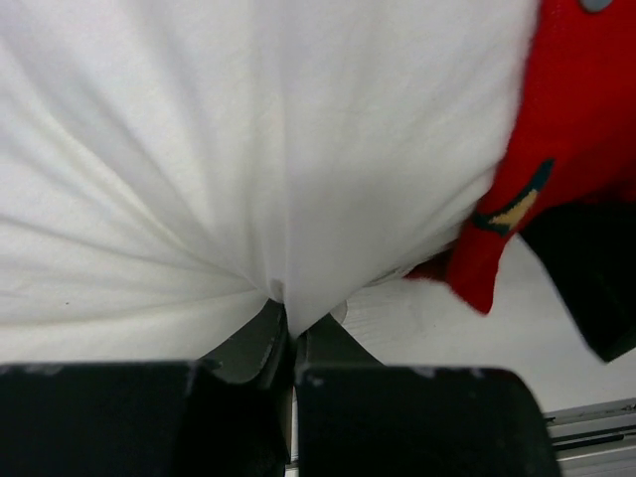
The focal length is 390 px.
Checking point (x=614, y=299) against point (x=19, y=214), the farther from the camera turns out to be point (x=19, y=214).
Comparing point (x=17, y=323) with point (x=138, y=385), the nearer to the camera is point (x=138, y=385).
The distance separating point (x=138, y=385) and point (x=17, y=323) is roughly 13 inches.
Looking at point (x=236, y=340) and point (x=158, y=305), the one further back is point (x=158, y=305).
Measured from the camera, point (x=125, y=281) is 11 inches away.
